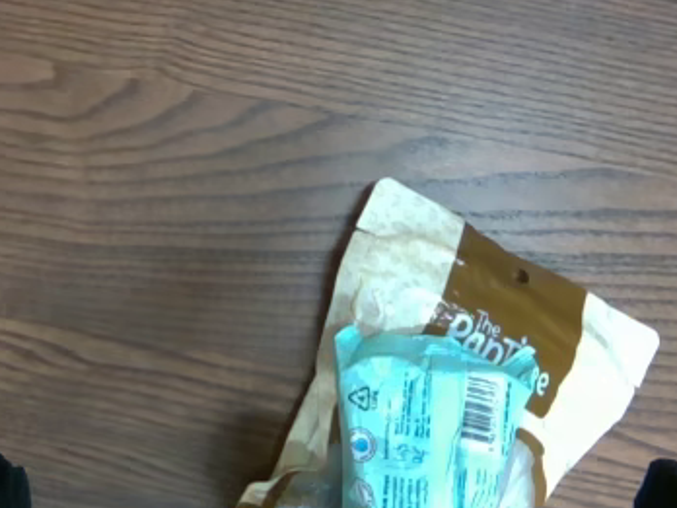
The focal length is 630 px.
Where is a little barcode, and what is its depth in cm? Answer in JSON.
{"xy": [483, 394], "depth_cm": 24.4}
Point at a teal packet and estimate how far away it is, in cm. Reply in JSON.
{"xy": [430, 401], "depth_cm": 24.3}
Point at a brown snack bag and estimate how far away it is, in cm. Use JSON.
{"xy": [430, 283], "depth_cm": 26.2}
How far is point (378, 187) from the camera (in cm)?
27.9
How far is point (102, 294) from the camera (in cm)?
29.7
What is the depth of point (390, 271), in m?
0.262
